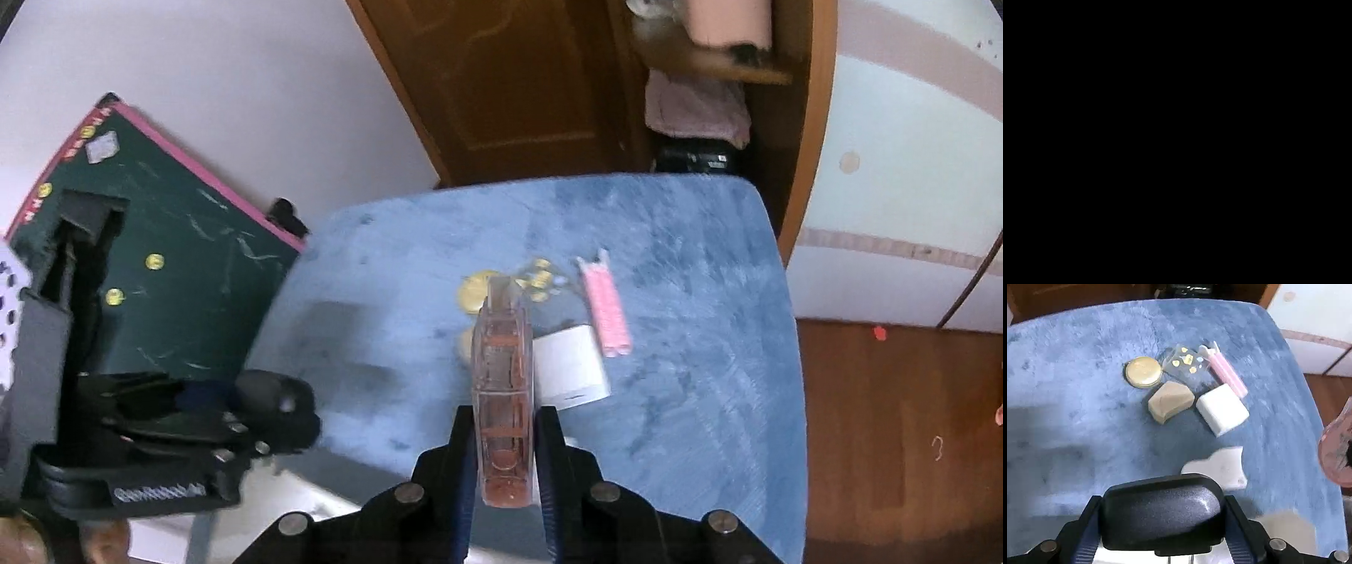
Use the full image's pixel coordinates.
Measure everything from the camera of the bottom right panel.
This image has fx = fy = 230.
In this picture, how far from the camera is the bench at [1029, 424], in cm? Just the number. 28.9
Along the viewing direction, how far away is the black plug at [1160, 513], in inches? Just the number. 3.7
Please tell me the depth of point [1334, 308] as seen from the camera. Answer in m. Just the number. 0.758
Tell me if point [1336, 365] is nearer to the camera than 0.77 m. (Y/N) N
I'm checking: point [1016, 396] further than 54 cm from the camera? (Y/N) N
